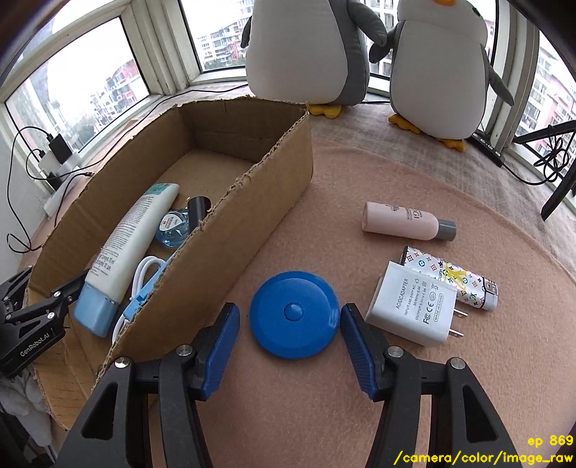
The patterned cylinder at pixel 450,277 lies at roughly 4.5 in from the camera.
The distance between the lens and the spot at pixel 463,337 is 4.0 in.
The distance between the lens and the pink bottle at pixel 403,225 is 5.2 in.
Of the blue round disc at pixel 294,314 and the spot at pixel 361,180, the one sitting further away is the spot at pixel 361,180.
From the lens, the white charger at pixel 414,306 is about 3.9 in away.
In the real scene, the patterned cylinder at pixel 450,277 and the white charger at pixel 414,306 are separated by 1.7 in, point to point.
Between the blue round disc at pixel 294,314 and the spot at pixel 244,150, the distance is 6.1 in.
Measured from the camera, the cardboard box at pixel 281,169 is 4.7 in away.
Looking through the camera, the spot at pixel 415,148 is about 7.7 in away.
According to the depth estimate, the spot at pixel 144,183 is 7.6 in from the camera.
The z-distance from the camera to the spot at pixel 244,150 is 7.5 in.
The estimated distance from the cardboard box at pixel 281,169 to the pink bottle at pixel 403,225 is 3.4 in.
